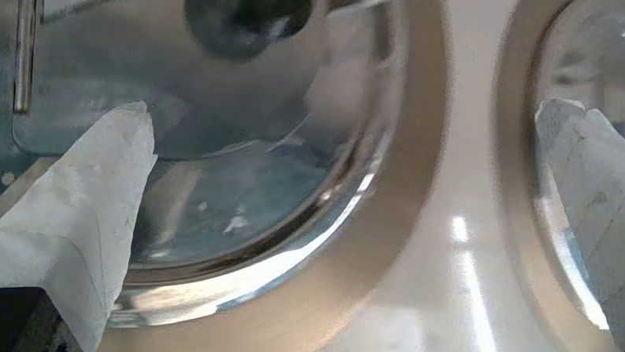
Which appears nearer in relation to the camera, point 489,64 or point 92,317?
point 92,317

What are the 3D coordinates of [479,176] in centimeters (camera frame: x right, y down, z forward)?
(10.3, 0.0, 31.6)

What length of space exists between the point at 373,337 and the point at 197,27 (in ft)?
0.58

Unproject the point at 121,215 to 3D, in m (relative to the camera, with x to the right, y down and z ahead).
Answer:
(-0.040, 0.008, 0.106)

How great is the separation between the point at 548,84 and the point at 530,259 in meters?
0.12

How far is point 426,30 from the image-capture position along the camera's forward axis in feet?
0.96

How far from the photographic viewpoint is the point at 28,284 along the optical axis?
0.254 feet

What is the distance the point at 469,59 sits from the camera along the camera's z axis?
1.037 feet

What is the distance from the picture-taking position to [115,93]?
0.20m

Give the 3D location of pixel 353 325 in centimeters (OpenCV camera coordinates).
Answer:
(2.1, 7.6, 26.4)

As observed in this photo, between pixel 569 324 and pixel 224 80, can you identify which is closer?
pixel 224 80

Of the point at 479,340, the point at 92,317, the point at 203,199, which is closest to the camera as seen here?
the point at 92,317

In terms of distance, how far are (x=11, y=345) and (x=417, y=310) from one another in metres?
0.24

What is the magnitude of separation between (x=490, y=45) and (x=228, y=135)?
0.20 m

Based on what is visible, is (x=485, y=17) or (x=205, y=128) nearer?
(x=205, y=128)

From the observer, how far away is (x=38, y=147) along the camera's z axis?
17.9 centimetres

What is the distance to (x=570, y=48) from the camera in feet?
1.17

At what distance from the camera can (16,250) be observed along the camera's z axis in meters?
0.08

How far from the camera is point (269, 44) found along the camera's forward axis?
0.766ft

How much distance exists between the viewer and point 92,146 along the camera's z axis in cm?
10.6

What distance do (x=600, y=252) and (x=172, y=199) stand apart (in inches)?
5.92

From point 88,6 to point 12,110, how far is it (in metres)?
0.05

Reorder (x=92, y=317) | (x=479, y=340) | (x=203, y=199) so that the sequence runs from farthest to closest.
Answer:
(x=479, y=340) → (x=203, y=199) → (x=92, y=317)
